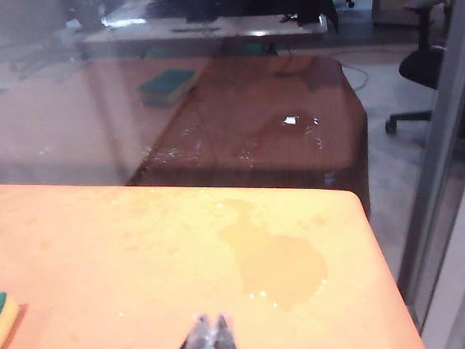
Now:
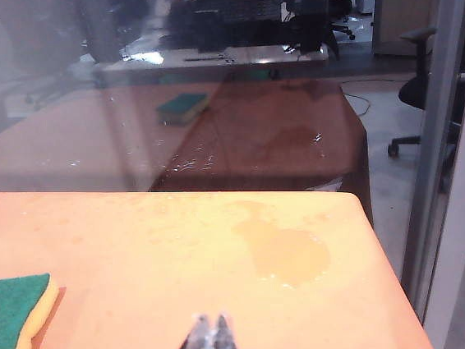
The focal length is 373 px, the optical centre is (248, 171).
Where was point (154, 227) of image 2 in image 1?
[131, 231]
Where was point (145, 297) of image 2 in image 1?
[117, 319]
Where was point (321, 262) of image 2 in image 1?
[317, 277]
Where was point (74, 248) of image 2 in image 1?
[40, 255]
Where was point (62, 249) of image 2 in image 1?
[27, 256]
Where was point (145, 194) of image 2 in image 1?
[123, 188]
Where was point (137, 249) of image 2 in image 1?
[111, 257]
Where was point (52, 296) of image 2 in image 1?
[10, 316]
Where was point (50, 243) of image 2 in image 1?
[14, 248]
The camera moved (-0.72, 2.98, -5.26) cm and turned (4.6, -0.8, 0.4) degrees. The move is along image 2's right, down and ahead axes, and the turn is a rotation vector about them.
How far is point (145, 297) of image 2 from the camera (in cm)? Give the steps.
In image 1: (117, 319)
Lens distortion: small
With the camera's turn undone = (117, 319) rotated by (-4.6, 0.8, -0.4) degrees = (119, 355)
Shift in y = 355 - 297 = 58 px
Pixels from centre = 355 - 171 = 184 px
Depth = (focal length × move down - pixels from centre × move ahead) / shift = (373 × 2.98 - 184 × (-5.26)) / 58 = (1111.54 - (-967.84)) / 58 = 2079.38 / 58 = 35.9 cm
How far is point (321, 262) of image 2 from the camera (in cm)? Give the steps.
In image 1: (317, 277)
Lens distortion: small
With the camera's turn undone = (317, 277) rotated by (-4.6, 0.8, -0.4) degrees = (325, 310)
Shift in y = 310 - 262 = 48 px
Pixels from centre = 310 - 171 = 139 px
Depth = (focal length × move down - pixels from centre × move ahead) / shift = (373 × 2.98 - 139 × (-5.26)) / 48 = (1111.54 - (-731.14)) / 48 = 1842.68 / 48 = 38.4 cm
